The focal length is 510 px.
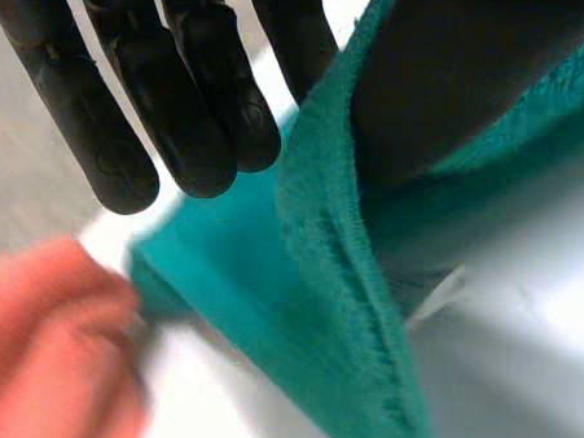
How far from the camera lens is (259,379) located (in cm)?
21.7

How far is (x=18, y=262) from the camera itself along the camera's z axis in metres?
0.238

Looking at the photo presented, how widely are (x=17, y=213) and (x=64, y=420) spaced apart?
1.375ft

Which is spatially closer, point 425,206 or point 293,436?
point 293,436

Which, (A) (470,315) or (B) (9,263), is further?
(B) (9,263)

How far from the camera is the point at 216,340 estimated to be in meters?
0.257

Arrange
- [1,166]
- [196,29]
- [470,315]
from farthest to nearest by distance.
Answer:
[1,166], [470,315], [196,29]

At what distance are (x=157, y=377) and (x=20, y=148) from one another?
396 millimetres

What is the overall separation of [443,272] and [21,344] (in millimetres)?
187

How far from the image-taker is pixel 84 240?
1.845 feet

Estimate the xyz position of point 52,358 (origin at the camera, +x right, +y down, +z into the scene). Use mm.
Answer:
(-101, 59, 209)

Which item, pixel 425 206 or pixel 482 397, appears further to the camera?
pixel 425 206

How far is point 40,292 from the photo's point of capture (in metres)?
0.230

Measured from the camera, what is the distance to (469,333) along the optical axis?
6.68 inches

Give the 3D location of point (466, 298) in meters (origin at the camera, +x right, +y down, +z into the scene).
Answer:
(0.060, 0.027, 0.180)

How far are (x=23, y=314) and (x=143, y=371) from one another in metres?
0.076

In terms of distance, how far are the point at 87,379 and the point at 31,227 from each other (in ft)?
1.364

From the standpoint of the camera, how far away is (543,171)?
0.201m

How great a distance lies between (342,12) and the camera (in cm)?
54.9

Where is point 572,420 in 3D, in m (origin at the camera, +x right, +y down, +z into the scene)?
(0.072, 0.051, 0.136)

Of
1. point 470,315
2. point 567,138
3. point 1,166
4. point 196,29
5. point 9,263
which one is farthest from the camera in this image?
point 1,166

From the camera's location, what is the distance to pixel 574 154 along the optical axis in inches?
7.82

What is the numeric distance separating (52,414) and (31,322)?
0.147 ft
